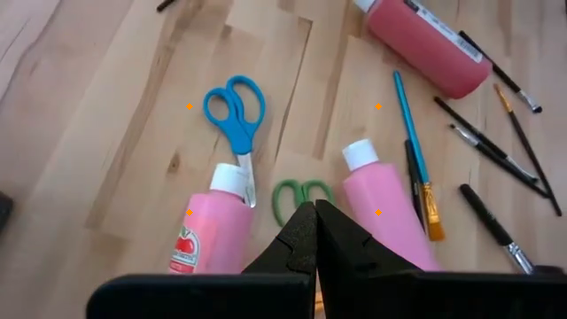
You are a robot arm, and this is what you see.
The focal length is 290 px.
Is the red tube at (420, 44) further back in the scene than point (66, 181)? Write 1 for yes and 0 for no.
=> 1
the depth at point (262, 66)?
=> 28.9 centimeters
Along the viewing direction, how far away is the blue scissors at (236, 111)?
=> 26.4 centimeters
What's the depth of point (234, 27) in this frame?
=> 29.3 centimeters
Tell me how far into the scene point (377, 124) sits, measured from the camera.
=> 30.1 centimeters
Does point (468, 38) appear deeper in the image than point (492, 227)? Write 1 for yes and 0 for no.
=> 1
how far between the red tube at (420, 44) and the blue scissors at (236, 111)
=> 20.6 centimeters
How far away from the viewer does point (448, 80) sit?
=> 30.8 centimeters
